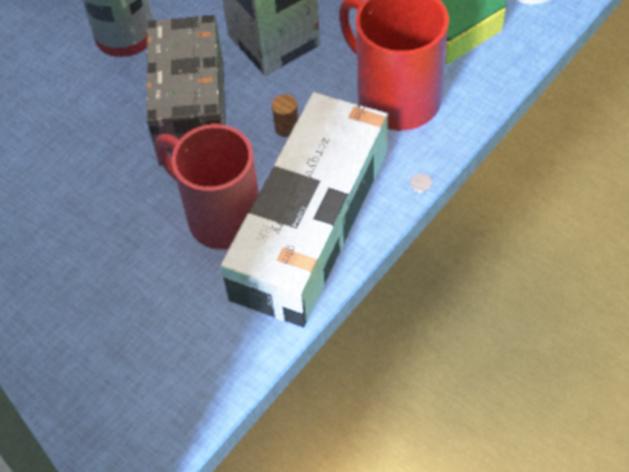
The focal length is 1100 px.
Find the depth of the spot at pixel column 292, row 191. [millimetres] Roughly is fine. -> 911 millimetres
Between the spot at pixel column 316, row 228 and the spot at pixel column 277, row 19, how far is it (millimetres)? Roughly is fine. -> 226 millimetres
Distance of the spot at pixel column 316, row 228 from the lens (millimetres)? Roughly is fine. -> 891 millimetres
